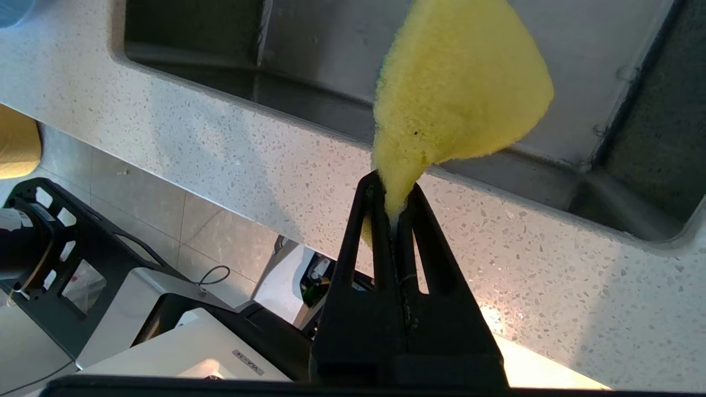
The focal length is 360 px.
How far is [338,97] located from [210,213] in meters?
1.292

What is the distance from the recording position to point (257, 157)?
31.1cm

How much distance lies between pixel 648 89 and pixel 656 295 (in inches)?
8.74

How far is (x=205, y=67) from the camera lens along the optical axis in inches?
17.67

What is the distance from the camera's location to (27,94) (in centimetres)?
41.9

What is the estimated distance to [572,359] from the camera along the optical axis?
249 millimetres

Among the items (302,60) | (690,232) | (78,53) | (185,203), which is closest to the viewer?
(690,232)

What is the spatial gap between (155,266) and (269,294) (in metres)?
0.817

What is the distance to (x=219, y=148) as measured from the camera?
324mm

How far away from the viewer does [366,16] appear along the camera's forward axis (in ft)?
1.530

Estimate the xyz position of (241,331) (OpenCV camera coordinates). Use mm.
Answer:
(-136, 162, 432)

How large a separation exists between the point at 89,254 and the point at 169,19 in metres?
0.316

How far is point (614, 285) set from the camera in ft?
0.754

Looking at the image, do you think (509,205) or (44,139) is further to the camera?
(44,139)

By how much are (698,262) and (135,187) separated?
2052mm

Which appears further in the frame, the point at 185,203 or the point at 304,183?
the point at 185,203

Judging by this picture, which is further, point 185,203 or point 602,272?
point 185,203

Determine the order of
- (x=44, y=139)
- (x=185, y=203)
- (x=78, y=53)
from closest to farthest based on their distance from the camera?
(x=78, y=53), (x=185, y=203), (x=44, y=139)

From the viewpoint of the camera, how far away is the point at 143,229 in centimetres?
179.6

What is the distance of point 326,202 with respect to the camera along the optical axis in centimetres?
29.6

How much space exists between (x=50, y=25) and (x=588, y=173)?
61.3 centimetres

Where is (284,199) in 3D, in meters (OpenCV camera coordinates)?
(-0.060, 0.000, 0.311)

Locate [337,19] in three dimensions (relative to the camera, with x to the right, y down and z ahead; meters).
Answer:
(-0.020, -0.246, 0.481)
